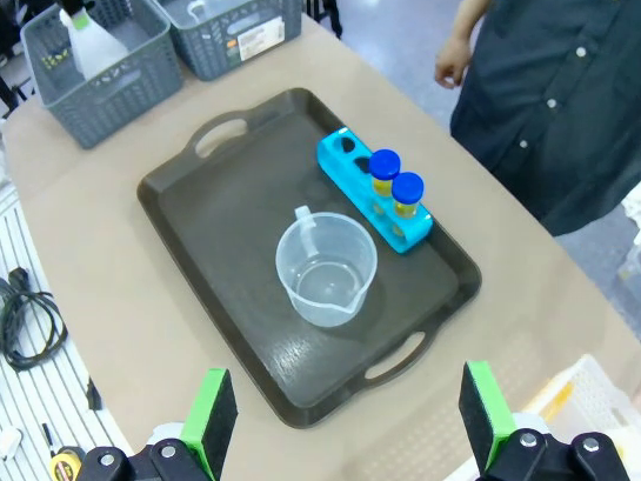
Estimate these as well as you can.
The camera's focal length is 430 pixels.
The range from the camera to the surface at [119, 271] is 531 mm.
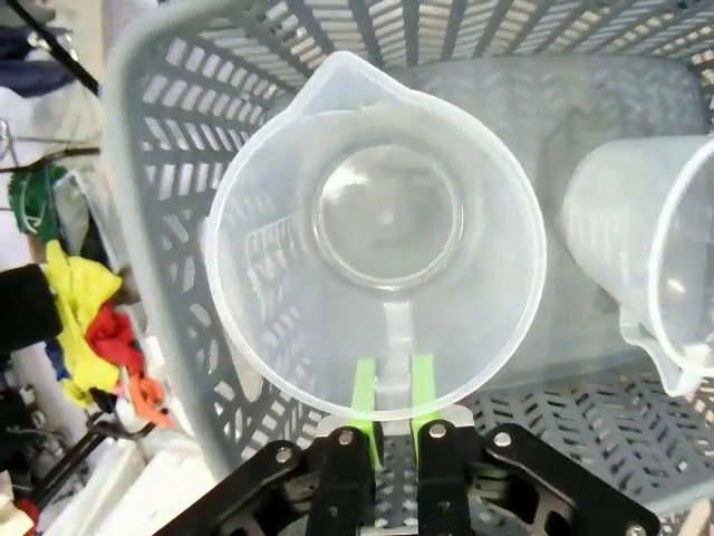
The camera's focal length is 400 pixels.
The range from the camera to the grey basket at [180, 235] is 139 mm.
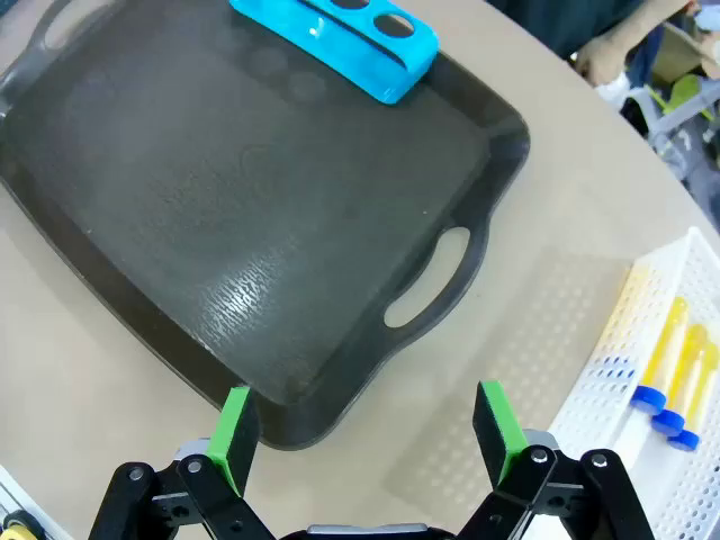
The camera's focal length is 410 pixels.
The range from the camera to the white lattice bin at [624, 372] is 228 mm.
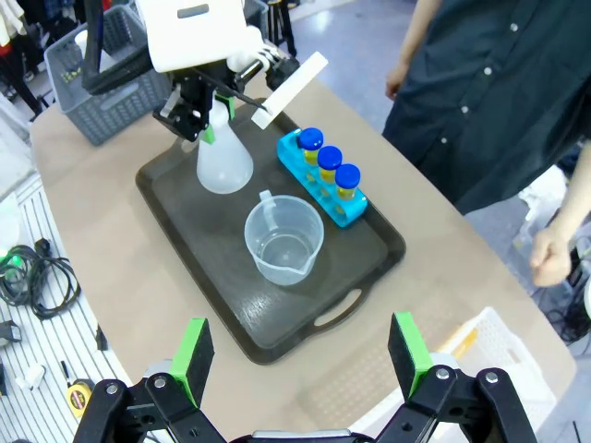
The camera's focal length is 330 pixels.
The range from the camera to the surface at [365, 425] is 401 mm.
